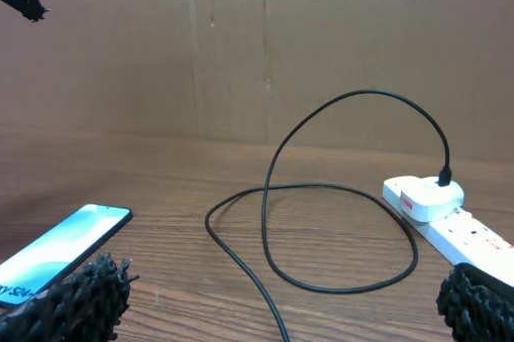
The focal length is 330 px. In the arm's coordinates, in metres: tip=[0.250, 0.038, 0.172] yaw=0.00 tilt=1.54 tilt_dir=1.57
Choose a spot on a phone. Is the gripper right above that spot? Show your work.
Phone: pixel (42, 264)
Spot straight below the gripper: below the picture
Gap right in the picture ≈ -0.264 m
Gap up in the picture ≈ 0.186 m
Picture right, in the arm's axes = (cos(yaw), sin(yaw)) = (cos(0.00), sin(0.00)) = (1.000, 0.000)
Picture up, in the arm's axes = (-sin(yaw), cos(yaw)) = (0.000, 1.000)
Move = gap right × picture right + gap up × picture up = -0.264 × (1.000, 0.000) + 0.186 × (0.000, 1.000) = (-0.264, 0.186) m
Goal = tip + move = (0.250, 0.038) + (-0.264, 0.186) = (-0.014, 0.224) m
Length of the move = √((-0.264)² + 0.186²) = 0.323 m
Lined up (within 0.02 m)? 0.323 ≥ 0.02, so no
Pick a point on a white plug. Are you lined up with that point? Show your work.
White plug: pixel (428, 204)
Spot straight below the gripper: below the picture
Gap right in the picture ≈ 0.153 m
Gap up in the picture ≈ 0.239 m
Picture right, in the arm's axes = (cos(yaw), sin(yaw)) = (cos(0.00), sin(0.00)) = (1.000, 0.000)
Picture up, in the arm's axes = (-sin(yaw), cos(yaw)) = (0.000, 1.000)
Move = gap right × picture right + gap up × picture up = 0.153 × (1.000, 0.000) + 0.239 × (0.000, 1.000) = (0.153, 0.239) m
Goal = tip + move = (0.250, 0.038) + (0.153, 0.239) = (0.403, 0.277) m
Length of the move = √(0.153² + 0.239²) = 0.284 m
Lined up (within 0.02 m)? 0.284 ≥ 0.02, so no
